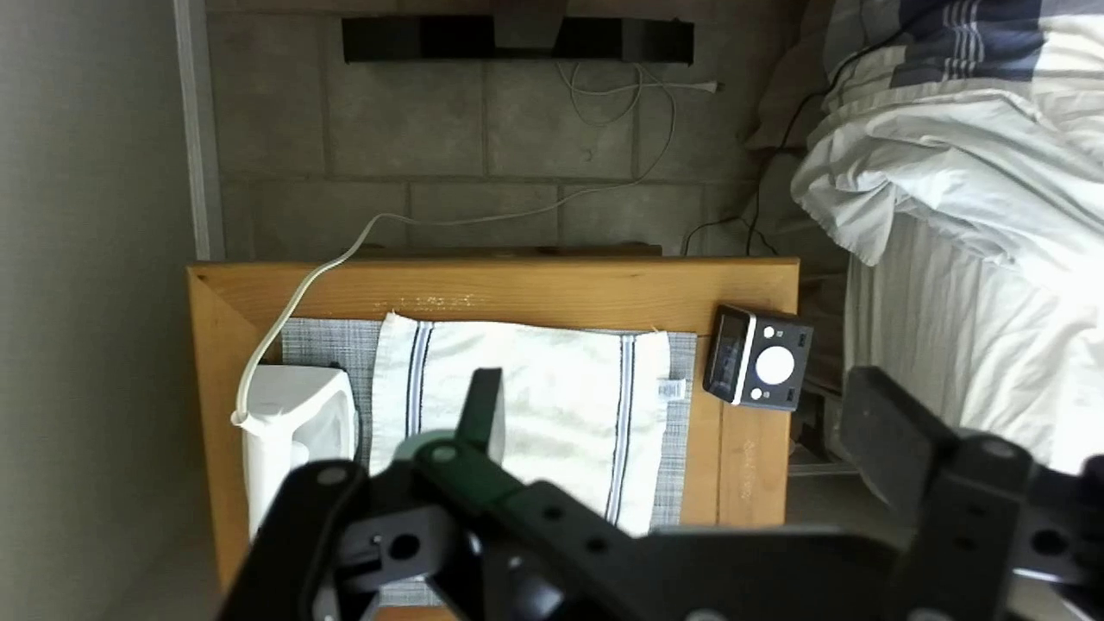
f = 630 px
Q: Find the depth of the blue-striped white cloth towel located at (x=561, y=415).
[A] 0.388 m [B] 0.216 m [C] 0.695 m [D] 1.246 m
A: C
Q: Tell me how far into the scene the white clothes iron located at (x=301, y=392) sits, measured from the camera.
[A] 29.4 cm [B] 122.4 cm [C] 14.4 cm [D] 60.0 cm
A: D
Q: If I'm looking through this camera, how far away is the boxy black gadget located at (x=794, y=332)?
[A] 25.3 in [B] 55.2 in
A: A
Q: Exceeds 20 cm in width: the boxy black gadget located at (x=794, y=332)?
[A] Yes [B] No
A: B
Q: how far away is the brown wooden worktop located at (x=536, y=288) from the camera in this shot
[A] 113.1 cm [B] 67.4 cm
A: B
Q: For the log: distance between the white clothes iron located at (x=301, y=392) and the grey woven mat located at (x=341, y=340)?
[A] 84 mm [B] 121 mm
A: A
